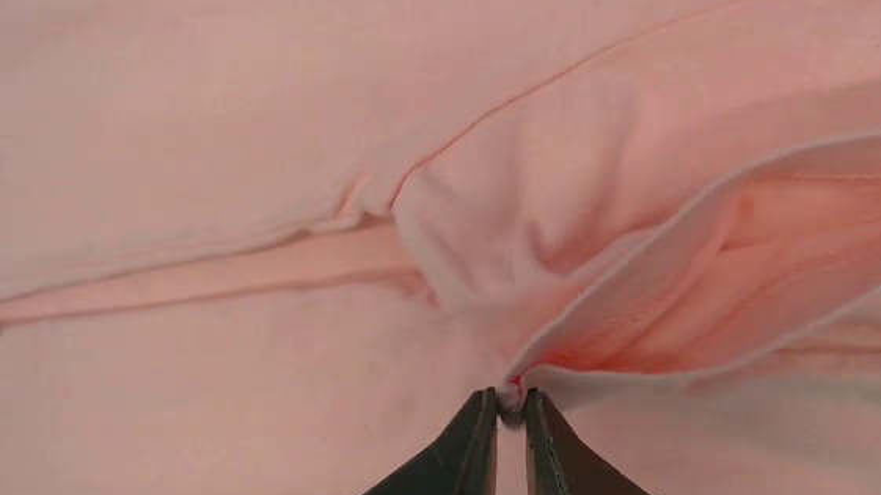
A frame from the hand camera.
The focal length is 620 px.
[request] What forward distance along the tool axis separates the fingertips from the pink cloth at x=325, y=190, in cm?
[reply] About 7.0cm, forward only.
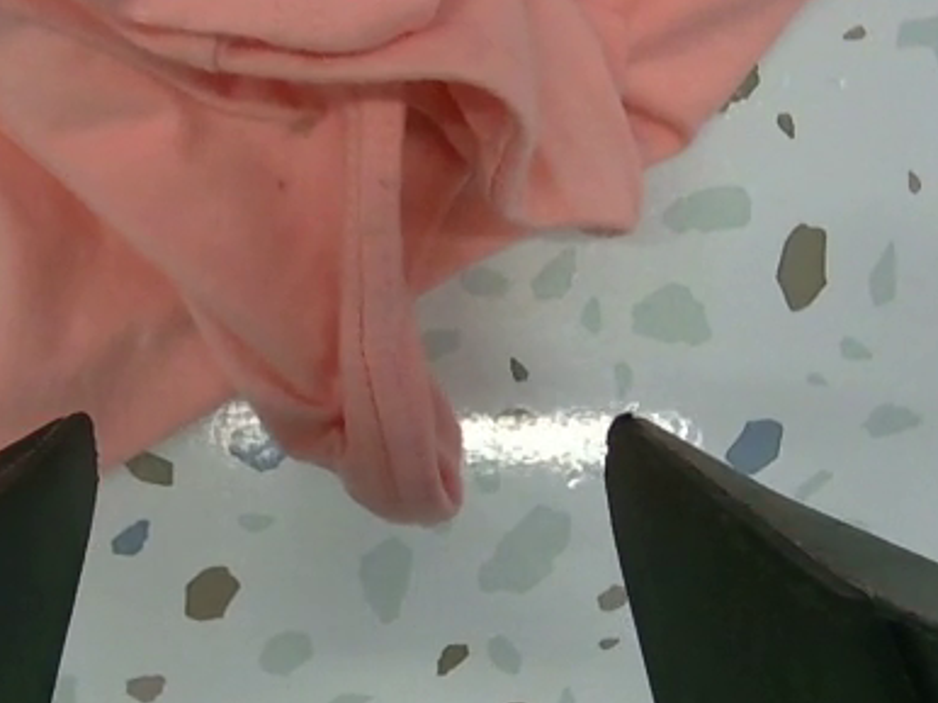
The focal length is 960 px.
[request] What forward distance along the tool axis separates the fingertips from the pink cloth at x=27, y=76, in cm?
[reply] About 6.2cm, forward only.
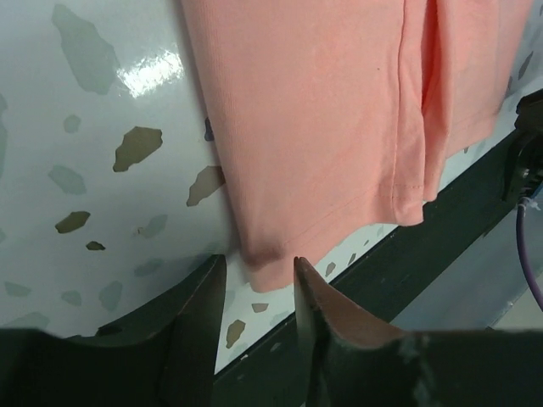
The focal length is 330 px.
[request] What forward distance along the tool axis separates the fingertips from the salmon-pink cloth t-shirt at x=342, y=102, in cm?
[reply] About 4.3cm, forward only.
